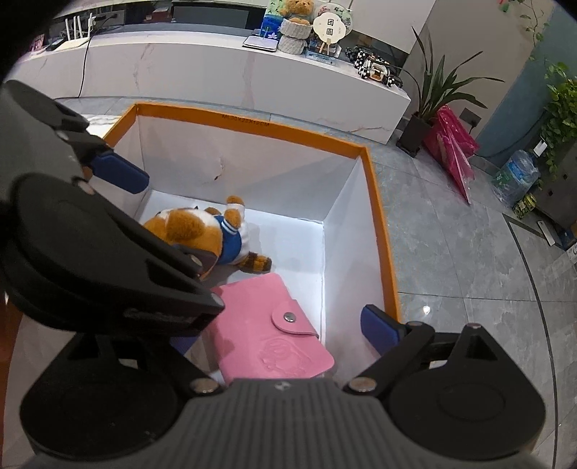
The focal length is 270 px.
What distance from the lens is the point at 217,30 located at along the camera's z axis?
3.525 feet

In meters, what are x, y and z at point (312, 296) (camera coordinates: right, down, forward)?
(0.027, 0.050, 0.258)

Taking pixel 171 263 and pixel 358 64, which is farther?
pixel 358 64

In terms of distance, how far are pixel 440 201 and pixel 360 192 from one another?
1.173 m

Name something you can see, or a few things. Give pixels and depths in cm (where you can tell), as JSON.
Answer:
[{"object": "box", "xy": [379, 217], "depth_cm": 18.4}, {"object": "wallet", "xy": [267, 332]}]

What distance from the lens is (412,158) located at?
1305 mm

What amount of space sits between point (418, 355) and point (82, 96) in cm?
168.9

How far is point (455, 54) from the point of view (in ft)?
3.197

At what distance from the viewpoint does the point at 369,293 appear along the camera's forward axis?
0.585 feet

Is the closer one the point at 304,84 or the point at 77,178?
the point at 77,178

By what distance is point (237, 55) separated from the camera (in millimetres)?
946

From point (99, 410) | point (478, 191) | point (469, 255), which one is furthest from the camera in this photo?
point (478, 191)

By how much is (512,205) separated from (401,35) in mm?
1384

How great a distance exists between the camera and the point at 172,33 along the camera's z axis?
0.967 meters

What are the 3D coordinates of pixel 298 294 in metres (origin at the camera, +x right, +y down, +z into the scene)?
(0.013, 0.048, 0.255)

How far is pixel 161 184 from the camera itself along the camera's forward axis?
27.0 centimetres

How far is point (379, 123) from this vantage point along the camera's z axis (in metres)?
1.198

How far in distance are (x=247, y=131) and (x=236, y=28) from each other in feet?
4.467
